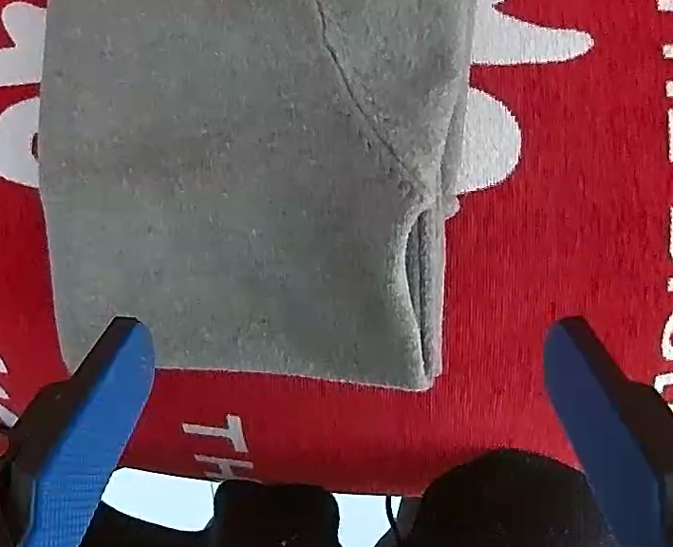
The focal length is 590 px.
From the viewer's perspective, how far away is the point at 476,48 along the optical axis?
293mm

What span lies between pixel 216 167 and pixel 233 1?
80mm

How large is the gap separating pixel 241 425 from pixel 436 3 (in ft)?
0.876

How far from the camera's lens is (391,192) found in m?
0.245

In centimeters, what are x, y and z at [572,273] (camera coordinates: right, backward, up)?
(12.8, -30.2, -0.3)

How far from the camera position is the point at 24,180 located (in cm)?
34.3

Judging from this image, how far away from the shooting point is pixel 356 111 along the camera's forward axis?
0.252 meters

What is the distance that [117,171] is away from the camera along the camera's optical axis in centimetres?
27.0

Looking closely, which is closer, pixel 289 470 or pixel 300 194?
pixel 300 194

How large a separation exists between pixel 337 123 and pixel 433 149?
1.74 inches

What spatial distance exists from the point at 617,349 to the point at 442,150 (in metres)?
0.160

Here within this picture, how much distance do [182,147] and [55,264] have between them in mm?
97

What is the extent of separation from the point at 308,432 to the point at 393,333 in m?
0.120

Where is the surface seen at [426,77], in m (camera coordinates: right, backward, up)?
(0.041, -0.252, 0.088)

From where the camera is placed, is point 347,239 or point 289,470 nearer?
point 347,239

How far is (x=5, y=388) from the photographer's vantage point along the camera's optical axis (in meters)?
0.387

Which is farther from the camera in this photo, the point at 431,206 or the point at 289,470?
the point at 289,470

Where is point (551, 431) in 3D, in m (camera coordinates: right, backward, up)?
(0.125, -0.323, -0.097)

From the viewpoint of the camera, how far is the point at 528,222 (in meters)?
0.300

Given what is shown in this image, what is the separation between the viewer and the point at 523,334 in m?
0.312

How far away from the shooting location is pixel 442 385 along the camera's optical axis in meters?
0.325
